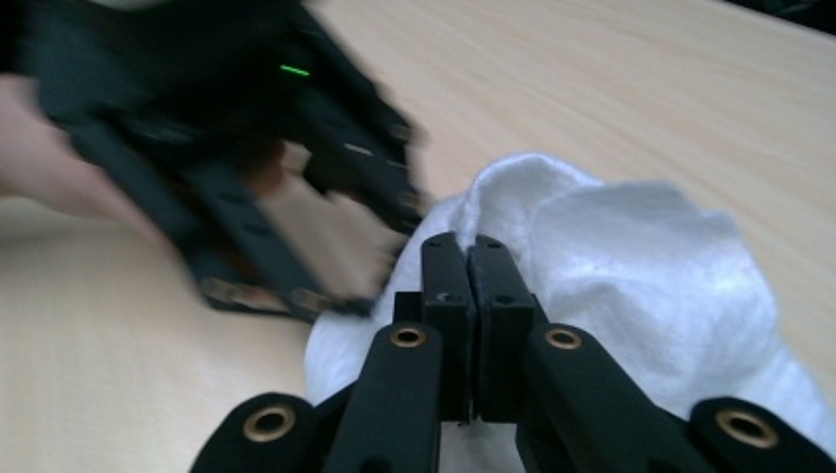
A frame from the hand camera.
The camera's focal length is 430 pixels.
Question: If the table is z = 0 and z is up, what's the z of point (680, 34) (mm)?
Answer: 0 mm

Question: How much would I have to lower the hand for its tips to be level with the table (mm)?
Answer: 76 mm

